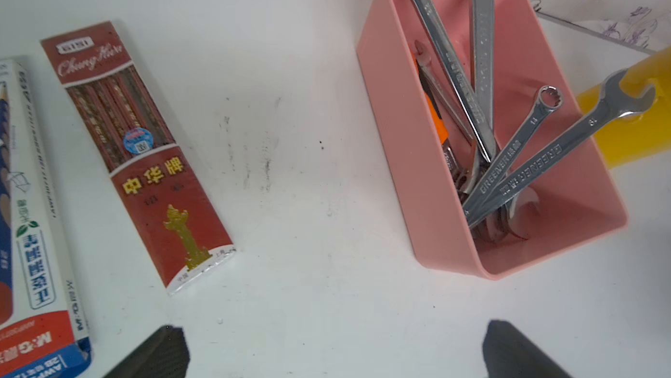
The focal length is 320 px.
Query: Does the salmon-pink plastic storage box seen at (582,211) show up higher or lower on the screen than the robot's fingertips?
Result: higher
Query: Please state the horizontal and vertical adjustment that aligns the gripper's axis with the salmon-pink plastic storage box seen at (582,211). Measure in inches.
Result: 8.4 inches to the right; 3.2 inches down
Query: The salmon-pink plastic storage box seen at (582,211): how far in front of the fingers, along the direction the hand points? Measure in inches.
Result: 6.6 inches
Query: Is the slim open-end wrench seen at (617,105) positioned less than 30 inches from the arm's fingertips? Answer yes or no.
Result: yes
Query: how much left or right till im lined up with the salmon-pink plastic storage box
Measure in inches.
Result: 8.4 inches to the right
